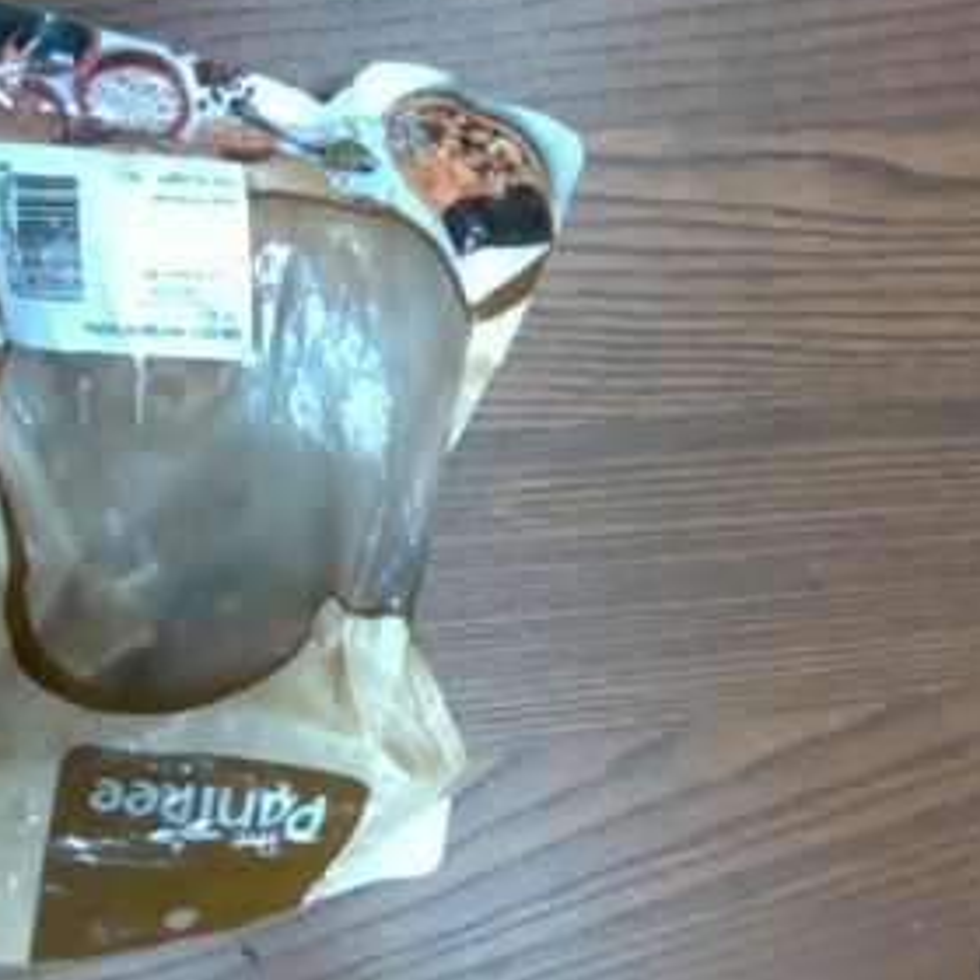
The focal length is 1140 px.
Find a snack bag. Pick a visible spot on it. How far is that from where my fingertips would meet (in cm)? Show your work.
Where the fingertips would meet: pixel (432, 927), depth ≈ 9.5 cm
Snack bag: pixel (208, 264), depth ≈ 21.9 cm
Forward = object depth - fingertip depth = 21.9 - 9.5 = 12.4 cm
Right of the fingertips ≈ -4.4 cm
Down from the fingertips ≈ -8.4 cm
Straight-line distance = √(forward² + right² + down²) = √(12.4² + (-4.4)² + (-8.4)²) = 15.6 cm
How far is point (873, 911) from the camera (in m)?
0.367
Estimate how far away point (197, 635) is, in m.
0.253
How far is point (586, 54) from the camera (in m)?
0.278
